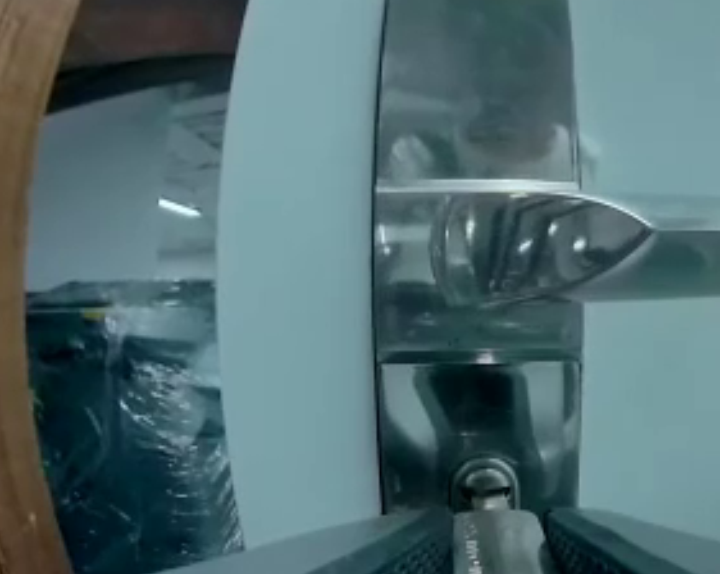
Camera-to-spot at (x=690, y=152) range? Reply in plain English.
The spot at (x=690, y=152) sits about 4 inches away.
Please report the distance between the lens and the spot at (x=500, y=52). Reply in plain English.
Roughly 4 inches.
What's the depth of the spot at (x=360, y=208) in this frame? Reply in plain English.
Close to 5 inches.
What's the distance to the spot at (x=390, y=254) from the camera position? Reply in plain English.
Estimated at 4 inches.
I'm trying to tell which is farther from the camera, the spot at (x=201, y=401) or the spot at (x=334, y=226). Reply in plain English.
the spot at (x=201, y=401)
distance camera the spot at (x=670, y=390)
Reply in plain English.
Roughly 4 inches from the viewpoint.
